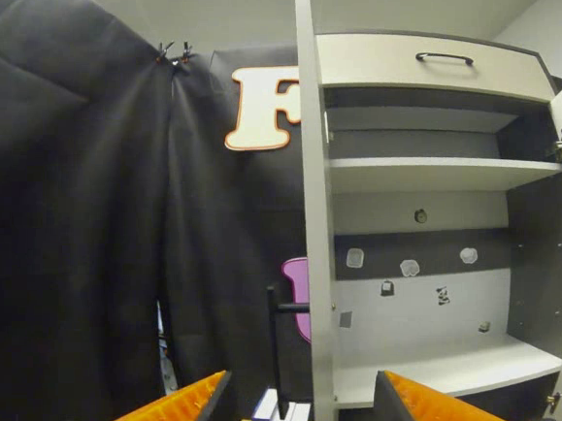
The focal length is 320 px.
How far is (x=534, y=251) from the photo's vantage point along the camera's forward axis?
0.52 meters

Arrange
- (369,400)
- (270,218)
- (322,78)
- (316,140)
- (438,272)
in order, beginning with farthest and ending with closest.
(270,218) > (438,272) > (322,78) > (369,400) > (316,140)

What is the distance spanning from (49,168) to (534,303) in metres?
1.02

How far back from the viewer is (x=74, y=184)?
48.5cm

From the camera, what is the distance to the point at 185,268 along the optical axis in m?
0.79

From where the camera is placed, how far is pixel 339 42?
49.6 cm

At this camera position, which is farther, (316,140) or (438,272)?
(438,272)

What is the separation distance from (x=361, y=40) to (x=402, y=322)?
69.2cm

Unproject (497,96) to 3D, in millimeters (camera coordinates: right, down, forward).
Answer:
(397, -260, 445)

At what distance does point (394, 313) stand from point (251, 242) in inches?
16.59

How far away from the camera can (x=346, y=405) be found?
1.293ft

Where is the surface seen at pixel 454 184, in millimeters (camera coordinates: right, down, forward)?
(378, -73, 605)

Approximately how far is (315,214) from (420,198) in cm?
57.1

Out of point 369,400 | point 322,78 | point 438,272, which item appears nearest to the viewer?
point 369,400

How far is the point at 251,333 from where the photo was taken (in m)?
0.79

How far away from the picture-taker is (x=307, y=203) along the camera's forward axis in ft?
0.68

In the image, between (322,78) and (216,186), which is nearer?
(322,78)

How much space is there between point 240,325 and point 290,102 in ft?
2.36

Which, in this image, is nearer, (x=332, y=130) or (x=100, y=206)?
(x=100, y=206)

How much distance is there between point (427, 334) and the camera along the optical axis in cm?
62.2

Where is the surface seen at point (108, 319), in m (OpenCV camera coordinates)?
(-0.359, 0.240, 0.527)

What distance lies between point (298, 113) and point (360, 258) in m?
0.47

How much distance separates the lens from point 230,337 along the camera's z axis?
78.7 centimetres
